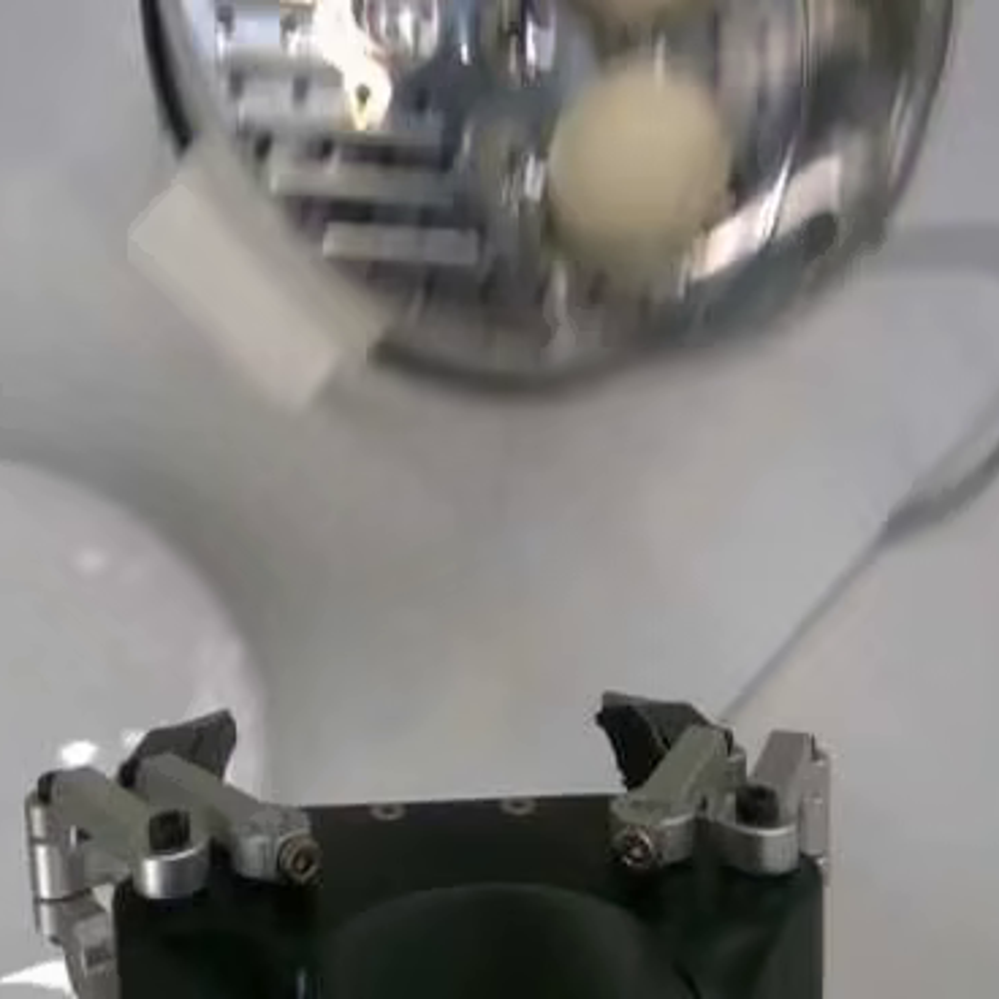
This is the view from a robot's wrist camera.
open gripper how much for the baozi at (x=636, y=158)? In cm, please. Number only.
7.9

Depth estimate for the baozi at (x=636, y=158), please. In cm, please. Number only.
35.6

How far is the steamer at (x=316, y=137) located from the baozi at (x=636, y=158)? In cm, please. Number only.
12.8

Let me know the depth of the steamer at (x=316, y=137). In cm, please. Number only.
34.6

